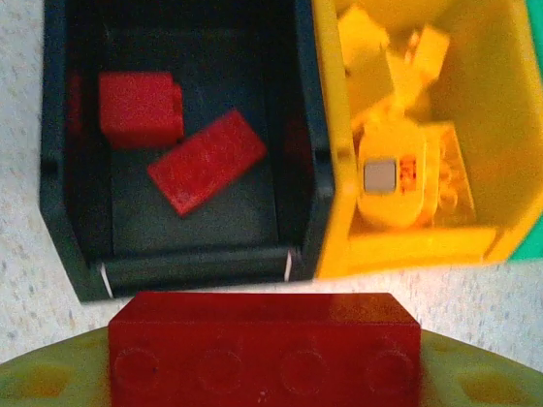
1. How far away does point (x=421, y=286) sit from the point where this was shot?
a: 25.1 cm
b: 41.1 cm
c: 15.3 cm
a
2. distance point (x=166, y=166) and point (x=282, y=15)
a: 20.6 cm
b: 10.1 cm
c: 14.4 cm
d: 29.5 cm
b
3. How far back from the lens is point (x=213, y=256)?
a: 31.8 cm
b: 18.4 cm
b
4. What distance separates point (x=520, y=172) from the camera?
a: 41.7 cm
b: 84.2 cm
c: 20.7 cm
c
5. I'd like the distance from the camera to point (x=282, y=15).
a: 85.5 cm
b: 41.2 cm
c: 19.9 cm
c
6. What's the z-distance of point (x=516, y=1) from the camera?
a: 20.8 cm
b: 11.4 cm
a
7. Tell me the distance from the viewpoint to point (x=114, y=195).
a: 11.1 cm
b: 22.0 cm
b
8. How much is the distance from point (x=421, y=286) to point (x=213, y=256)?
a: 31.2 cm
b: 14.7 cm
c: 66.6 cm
b
